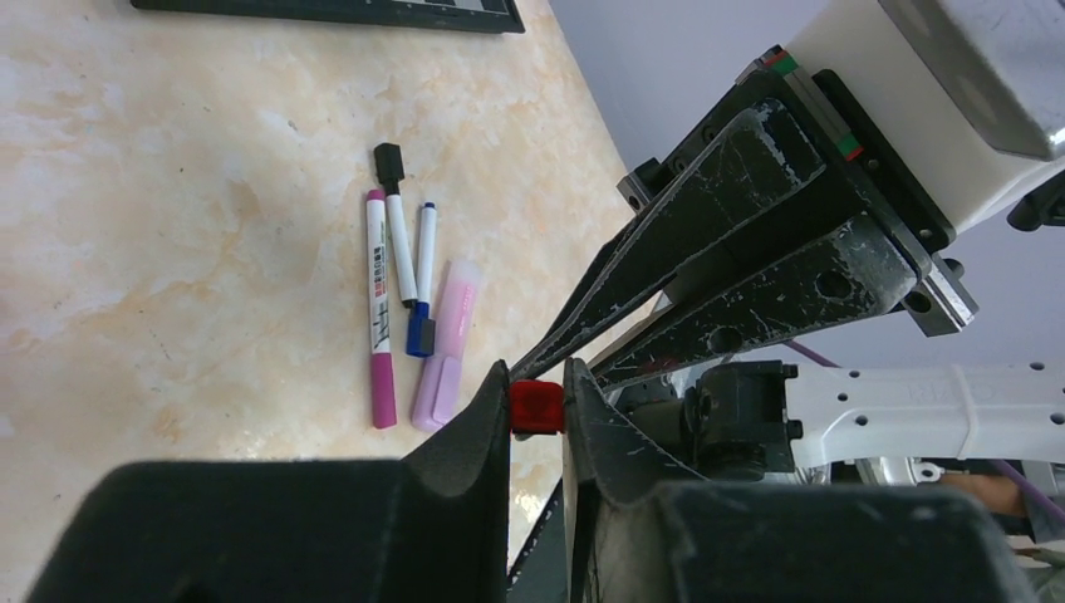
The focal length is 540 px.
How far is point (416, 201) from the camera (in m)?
0.364
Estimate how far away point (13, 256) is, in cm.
20.0
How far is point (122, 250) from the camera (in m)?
0.227
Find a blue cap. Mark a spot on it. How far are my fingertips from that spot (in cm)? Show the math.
Where the fingertips would meet: at (541, 372), depth ~ 14.9 cm
Blue cap: at (420, 325), depth ~ 33.1 cm
Forward = object depth - fingertip depth = 33.1 - 14.9 = 18.2 cm
Right of the fingertips ~ -7.4 cm
Down from the fingertips ~ -0.4 cm
Distance = sqrt(forward**2 + right**2 + down**2) = sqrt(18.2**2 + (-7.4)**2 + (-0.4)**2) = 19.7 cm
